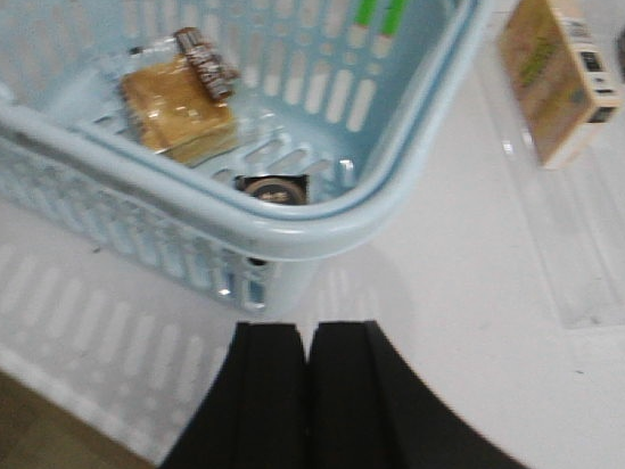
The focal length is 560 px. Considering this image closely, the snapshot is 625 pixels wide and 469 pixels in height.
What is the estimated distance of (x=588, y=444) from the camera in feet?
1.25

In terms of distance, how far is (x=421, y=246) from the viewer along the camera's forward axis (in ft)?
1.45

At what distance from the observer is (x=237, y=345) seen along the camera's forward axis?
0.343 ft

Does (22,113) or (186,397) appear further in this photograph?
(186,397)

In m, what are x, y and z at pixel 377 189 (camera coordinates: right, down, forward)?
(0.027, -0.019, 0.234)

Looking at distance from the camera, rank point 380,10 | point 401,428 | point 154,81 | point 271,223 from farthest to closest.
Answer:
point 154,81
point 380,10
point 271,223
point 401,428

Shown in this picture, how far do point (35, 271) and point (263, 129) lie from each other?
0.673ft

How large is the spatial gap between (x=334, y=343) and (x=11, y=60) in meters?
0.39

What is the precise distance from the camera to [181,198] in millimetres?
222

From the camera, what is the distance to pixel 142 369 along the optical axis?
0.37 meters

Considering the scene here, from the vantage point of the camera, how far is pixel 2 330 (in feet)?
1.21

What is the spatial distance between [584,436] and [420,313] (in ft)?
0.42

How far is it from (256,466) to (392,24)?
1.121 feet

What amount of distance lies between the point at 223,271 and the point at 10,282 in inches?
6.40

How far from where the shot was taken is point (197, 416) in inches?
3.29

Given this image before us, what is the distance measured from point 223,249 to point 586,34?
34.5 cm

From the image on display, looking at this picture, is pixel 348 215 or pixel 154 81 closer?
pixel 348 215

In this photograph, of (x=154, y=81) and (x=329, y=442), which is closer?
(x=329, y=442)

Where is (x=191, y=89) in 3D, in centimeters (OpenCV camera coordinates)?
(-9.1, -10.9, 41.7)

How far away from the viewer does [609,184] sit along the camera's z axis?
0.49m

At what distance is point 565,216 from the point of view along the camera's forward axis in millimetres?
472

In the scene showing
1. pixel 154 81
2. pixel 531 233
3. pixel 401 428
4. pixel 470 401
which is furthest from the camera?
pixel 531 233

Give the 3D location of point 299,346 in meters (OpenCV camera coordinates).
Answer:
(-0.002, 0.021, 0.106)
